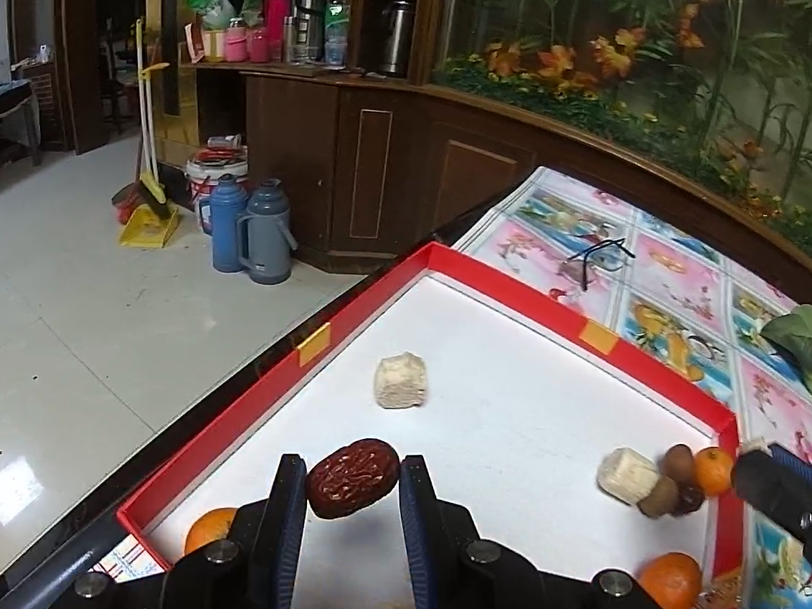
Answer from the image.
Toward the red-rimmed white tray @ (504, 280), the beige cake must move in the image in this vertical direction: up.
direction to move the dark red wrinkled date to reach the red-rimmed white tray @ (504, 280), left or right: right
Vertical direction of the red-rimmed white tray @ (504, 280) from the dark red wrinkled date in the frame: up
Judged by distance to the camera, the dark red wrinkled date versus the beige cake is closer.
the red-rimmed white tray @ (504, 280) is the destination; in depth from the camera, the dark red wrinkled date goes farther
